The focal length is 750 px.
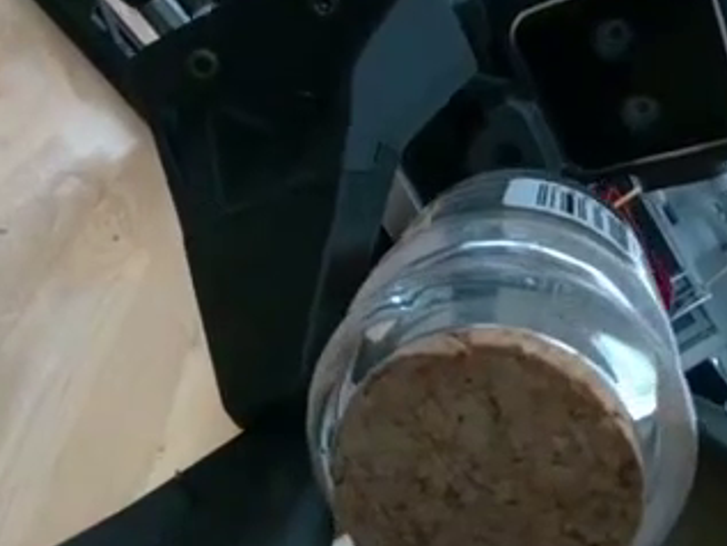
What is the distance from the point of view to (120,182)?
0.524m

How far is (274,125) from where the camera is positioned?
0.457 ft

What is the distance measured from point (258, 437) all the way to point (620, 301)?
4.4 centimetres

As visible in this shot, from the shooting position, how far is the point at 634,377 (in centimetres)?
7.2

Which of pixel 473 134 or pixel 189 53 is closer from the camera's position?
pixel 189 53

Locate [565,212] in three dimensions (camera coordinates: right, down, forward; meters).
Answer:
(0.027, -0.008, 0.096)

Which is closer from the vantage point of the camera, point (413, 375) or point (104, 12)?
point (413, 375)

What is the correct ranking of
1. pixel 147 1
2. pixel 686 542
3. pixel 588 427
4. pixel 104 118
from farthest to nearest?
pixel 104 118
pixel 147 1
pixel 686 542
pixel 588 427

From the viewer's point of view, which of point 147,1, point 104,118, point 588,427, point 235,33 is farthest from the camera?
point 104,118

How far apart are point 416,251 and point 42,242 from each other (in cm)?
36.8

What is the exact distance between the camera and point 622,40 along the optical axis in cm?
15.5

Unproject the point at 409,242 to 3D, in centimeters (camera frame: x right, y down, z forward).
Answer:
(0.6, -0.4, 9.4)

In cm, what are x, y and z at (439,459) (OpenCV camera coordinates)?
(0.8, 1.8, 7.2)

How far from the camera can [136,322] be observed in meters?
0.440

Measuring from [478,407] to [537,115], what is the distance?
0.378ft

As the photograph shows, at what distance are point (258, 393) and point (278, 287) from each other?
0.053 ft

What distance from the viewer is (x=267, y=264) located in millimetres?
108

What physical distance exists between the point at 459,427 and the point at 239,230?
57mm

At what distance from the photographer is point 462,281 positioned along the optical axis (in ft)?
0.257

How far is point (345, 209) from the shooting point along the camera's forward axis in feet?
0.359

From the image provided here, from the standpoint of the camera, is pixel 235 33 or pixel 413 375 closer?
pixel 413 375

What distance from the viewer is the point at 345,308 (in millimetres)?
104
